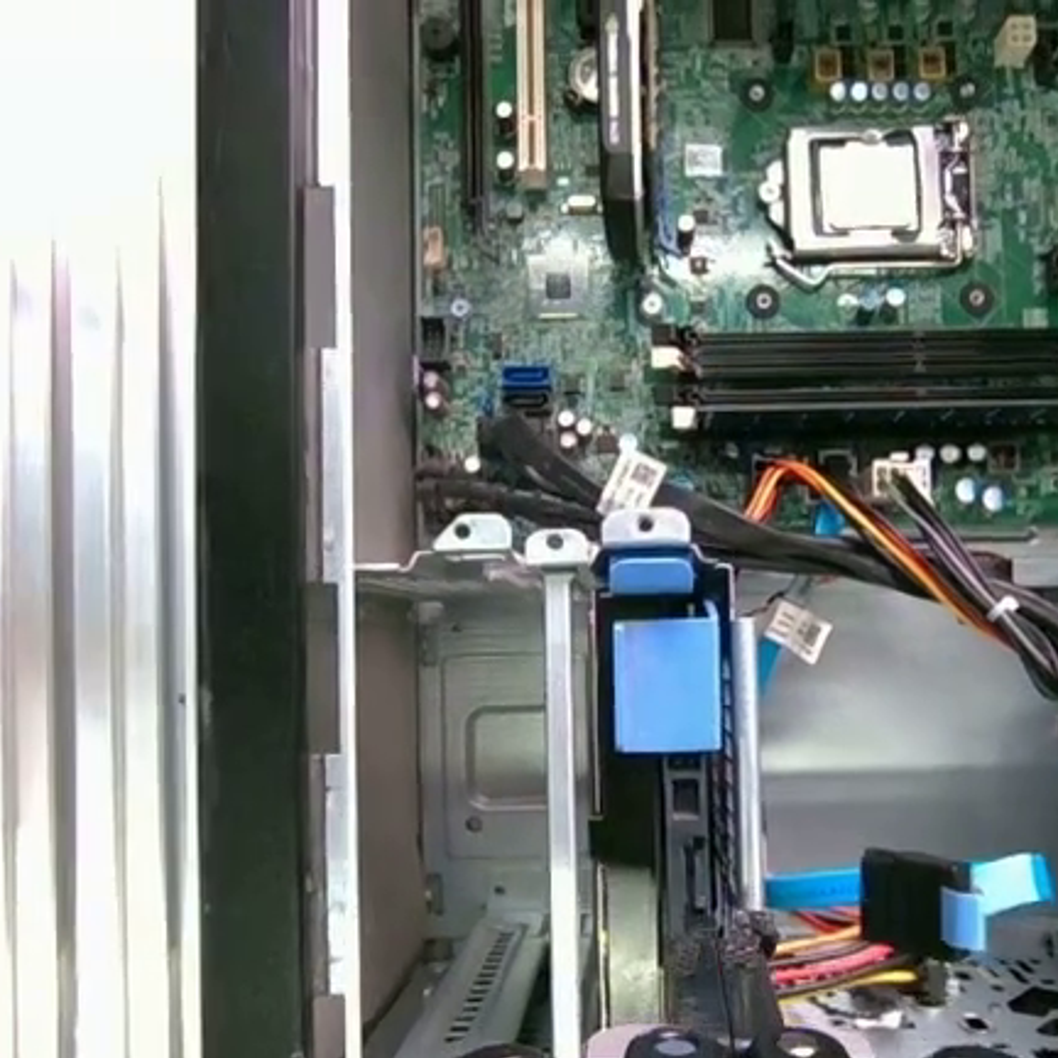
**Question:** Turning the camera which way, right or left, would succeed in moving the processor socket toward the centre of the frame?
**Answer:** right

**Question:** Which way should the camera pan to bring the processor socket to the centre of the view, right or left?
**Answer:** right

